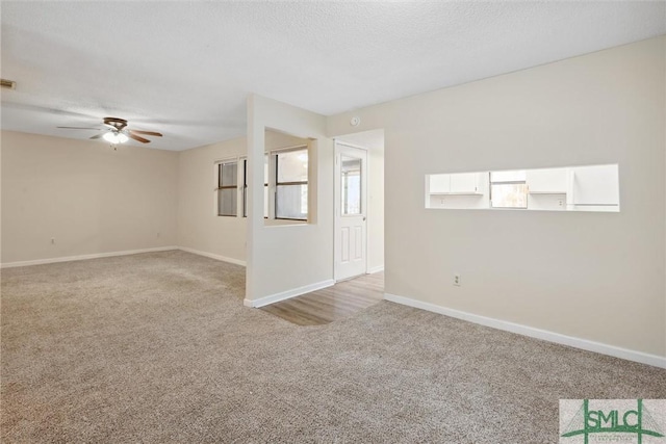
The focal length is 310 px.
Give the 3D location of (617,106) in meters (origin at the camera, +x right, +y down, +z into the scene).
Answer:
(2.24, -0.91, 2.42)

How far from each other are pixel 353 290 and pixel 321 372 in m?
2.14

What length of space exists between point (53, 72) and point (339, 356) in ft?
12.5

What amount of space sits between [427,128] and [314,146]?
161cm

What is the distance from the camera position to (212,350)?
8.26 ft

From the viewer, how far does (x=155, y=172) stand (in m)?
7.39

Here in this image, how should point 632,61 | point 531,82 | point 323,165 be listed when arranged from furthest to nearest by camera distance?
1. point 323,165
2. point 531,82
3. point 632,61

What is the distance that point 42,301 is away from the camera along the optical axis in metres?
3.76

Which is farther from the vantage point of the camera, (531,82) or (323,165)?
(323,165)

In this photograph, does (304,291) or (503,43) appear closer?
(503,43)

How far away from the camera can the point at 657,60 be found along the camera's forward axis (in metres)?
2.28

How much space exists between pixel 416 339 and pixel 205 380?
5.73 ft

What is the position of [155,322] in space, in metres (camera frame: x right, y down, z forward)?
(-1.80, 1.02, 3.11)

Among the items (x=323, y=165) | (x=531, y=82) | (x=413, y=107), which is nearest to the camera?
(x=531, y=82)

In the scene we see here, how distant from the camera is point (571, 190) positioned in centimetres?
345

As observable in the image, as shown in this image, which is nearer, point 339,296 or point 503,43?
point 503,43

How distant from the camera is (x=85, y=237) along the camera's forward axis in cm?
646

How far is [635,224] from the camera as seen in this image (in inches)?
93.0

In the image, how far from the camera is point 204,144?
6.81 meters

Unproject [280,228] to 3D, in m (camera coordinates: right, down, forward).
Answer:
(-0.66, 0.08, 3.89)

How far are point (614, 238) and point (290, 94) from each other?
132 inches

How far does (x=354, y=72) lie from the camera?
2.94 m

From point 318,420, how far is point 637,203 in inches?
110
